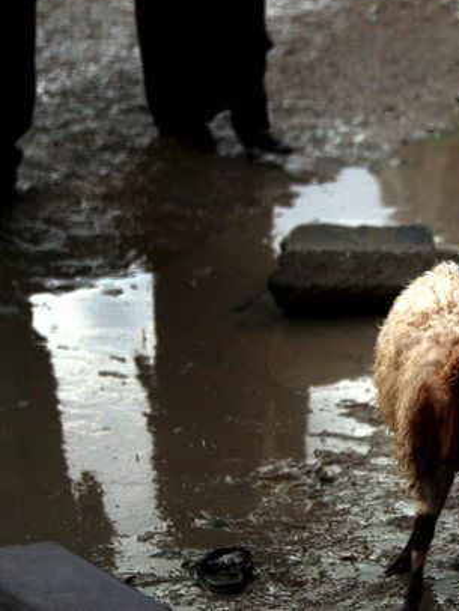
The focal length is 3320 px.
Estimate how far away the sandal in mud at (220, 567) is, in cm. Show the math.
Edges: (191, 569), (255, 569)
True span ~ 17.0 cm
Span in pixels = 255 - 191 = 64 px
Distance from the camera = focal length * true span / span in pixels = 3320 * 17.0 / 64 = 881.9 cm
